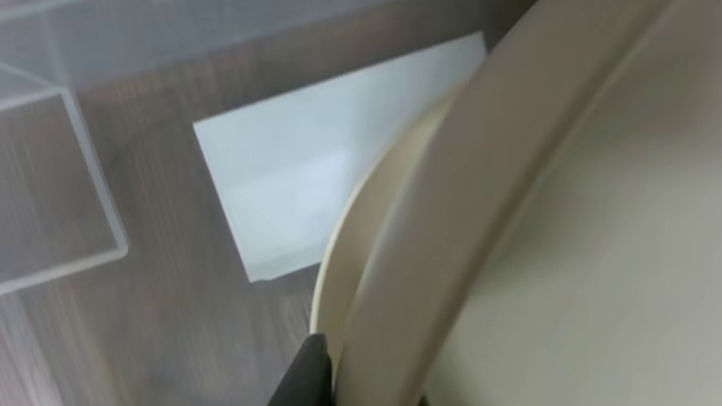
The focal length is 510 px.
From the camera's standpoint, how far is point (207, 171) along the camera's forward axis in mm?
209

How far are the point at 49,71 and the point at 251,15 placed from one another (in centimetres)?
8.3

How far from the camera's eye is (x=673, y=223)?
0.367 ft

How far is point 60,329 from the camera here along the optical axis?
21.1 cm

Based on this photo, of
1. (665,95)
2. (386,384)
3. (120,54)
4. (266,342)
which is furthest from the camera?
(266,342)

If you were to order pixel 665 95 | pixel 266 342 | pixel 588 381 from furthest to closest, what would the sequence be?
pixel 266 342
pixel 588 381
pixel 665 95

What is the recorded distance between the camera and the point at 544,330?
11.4 cm

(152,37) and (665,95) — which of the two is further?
(152,37)

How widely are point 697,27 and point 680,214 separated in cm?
3.9

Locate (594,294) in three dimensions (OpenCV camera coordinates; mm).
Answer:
(50, 20, 114)

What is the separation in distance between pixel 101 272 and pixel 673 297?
0.200 metres

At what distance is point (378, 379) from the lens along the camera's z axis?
0.218 ft

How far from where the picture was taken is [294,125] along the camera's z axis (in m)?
0.211

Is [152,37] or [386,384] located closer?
[386,384]

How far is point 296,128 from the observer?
0.211 meters

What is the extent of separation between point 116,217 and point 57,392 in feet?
0.263

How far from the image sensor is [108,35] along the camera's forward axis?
0.194 metres

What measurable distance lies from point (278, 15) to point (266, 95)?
0.033 m

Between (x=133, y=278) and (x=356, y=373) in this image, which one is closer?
(x=356, y=373)

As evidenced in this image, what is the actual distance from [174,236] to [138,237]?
0.015 metres

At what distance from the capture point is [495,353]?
0.113 meters

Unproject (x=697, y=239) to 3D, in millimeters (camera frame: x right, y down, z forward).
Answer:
(74, 8, 116)

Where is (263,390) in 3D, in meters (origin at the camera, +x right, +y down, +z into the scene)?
(-0.044, 0.083, 0.230)
